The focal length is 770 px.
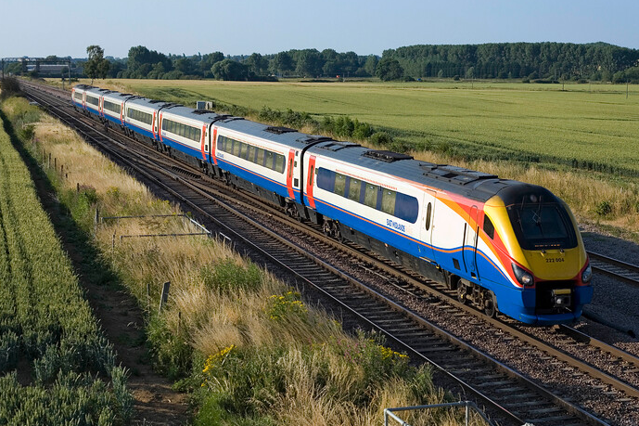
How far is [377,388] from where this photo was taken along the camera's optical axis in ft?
34.8

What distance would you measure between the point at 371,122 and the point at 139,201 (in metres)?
43.4

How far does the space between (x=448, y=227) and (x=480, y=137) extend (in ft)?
138

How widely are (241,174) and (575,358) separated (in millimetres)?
18511

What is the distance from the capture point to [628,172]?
39.7 meters

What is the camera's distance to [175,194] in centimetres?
3084

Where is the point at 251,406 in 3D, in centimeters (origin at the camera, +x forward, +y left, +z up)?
(1067, 94, -268)

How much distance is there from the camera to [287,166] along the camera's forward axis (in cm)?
2461

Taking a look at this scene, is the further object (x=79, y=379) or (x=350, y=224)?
(x=350, y=224)

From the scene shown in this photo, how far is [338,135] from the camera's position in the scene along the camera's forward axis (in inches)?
1881

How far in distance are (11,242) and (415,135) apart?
38.9 meters

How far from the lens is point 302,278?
1851cm

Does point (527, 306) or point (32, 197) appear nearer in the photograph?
point (527, 306)

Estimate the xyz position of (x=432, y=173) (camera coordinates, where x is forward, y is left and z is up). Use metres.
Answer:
(17.31, -2.55, 0.90)

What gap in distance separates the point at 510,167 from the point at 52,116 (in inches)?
1884

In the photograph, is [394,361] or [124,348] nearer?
[394,361]

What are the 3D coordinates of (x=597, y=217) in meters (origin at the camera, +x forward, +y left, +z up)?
(25.06, -9.16, -0.15)

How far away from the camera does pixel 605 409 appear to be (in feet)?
36.5

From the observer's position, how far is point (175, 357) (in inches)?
514

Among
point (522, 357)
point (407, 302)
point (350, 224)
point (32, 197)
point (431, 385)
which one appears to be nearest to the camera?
point (431, 385)

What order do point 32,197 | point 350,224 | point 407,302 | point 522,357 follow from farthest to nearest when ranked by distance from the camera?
point 32,197
point 350,224
point 407,302
point 522,357

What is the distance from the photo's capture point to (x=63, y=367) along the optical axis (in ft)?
39.3

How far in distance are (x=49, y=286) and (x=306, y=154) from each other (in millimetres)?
9588
